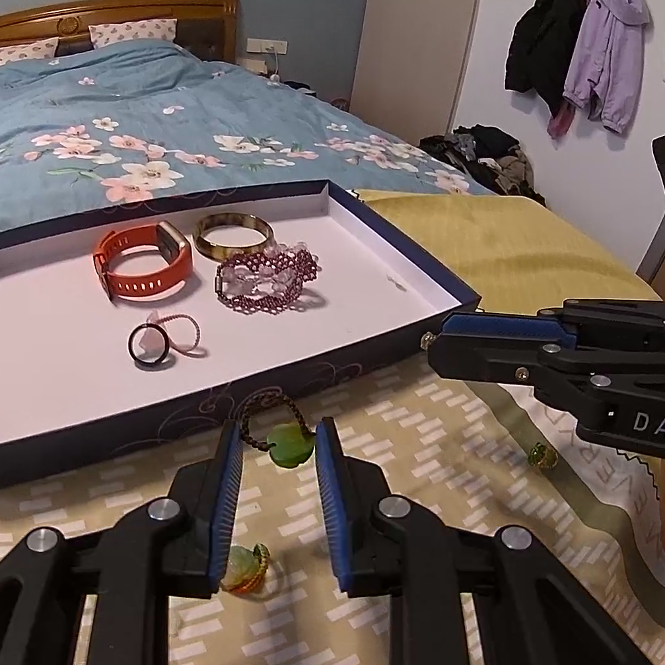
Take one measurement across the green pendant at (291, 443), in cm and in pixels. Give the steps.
True size ≈ 1.4 cm
Opposite edges: (288, 423), (295, 467)
Size in the image = √((295 - 288)² + (467 - 423)²) = 45 px
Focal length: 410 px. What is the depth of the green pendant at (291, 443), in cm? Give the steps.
Distance = focal length · true size / size in the image = 410 · 1.4 / 45 = 12.8 cm
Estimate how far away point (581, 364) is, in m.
0.103
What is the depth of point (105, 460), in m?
0.164
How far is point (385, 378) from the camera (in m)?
0.222
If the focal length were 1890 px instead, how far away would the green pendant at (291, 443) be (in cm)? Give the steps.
Distance = focal length · true size / size in the image = 1890 · 1.4 / 45 = 58.8 cm
